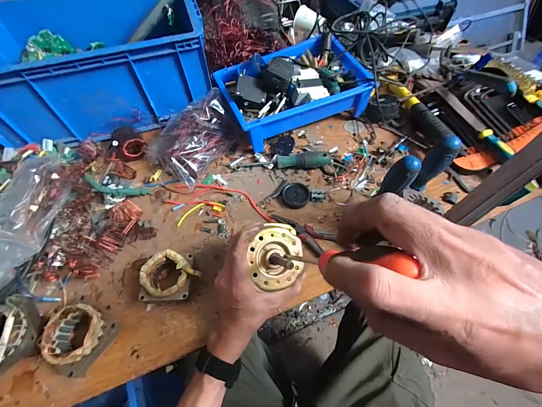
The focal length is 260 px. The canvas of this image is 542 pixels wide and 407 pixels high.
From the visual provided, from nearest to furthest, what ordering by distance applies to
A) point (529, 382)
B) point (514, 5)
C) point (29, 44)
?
1. point (529, 382)
2. point (29, 44)
3. point (514, 5)

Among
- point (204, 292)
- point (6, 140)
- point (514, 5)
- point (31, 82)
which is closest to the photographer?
point (204, 292)

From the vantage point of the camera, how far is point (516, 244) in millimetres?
1210

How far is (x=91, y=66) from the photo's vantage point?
0.491m

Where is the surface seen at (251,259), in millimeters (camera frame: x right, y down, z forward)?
(-26, 75, 349)

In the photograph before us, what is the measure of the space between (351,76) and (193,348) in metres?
0.618

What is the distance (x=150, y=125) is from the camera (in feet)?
1.997

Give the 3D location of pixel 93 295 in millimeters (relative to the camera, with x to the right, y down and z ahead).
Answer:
(-292, 151, 432)

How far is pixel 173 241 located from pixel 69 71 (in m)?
0.367

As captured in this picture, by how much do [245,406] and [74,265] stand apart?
39.8cm

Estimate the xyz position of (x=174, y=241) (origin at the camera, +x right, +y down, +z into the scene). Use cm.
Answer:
(-17.6, 6.9, 47.8)

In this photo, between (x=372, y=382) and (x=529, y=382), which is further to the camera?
(x=372, y=382)

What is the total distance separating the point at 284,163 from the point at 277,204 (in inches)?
3.61

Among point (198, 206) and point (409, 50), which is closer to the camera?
point (198, 206)

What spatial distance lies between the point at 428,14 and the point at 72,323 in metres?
1.100

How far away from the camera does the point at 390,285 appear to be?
11.8cm

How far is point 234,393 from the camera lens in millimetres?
516

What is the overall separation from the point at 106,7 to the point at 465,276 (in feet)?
3.085

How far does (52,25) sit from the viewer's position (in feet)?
2.159

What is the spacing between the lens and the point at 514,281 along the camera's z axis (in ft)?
0.427

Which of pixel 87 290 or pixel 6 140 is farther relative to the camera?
pixel 6 140

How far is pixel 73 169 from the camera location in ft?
1.662

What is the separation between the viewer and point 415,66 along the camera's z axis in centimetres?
64.2
